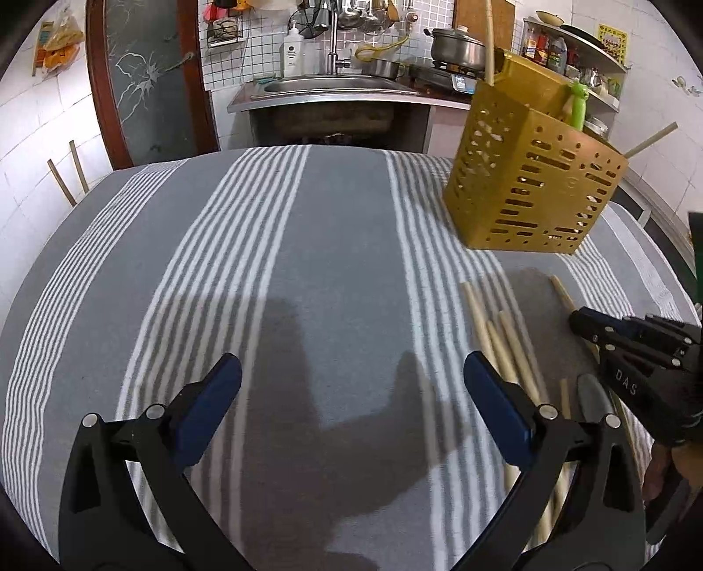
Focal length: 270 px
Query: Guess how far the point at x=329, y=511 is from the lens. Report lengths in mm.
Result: The depth is 91 millimetres.
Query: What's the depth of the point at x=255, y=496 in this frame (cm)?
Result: The point at x=255, y=496 sits about 9.1 centimetres away.
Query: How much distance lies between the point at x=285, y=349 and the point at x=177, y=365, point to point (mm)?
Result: 68 millimetres
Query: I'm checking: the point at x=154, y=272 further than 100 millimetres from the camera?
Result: yes
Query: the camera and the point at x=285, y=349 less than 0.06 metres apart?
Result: no
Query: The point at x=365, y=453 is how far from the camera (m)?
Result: Estimated at 0.112 metres.
